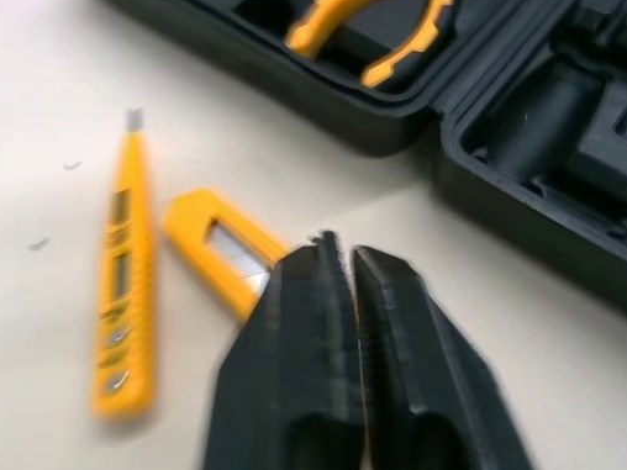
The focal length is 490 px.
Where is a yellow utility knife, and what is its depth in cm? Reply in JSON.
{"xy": [231, 252], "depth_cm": 17.0}
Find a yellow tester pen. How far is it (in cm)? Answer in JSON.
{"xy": [125, 332], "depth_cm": 15.7}
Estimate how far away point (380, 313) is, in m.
0.070
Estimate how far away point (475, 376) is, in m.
0.064
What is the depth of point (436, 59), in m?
0.187
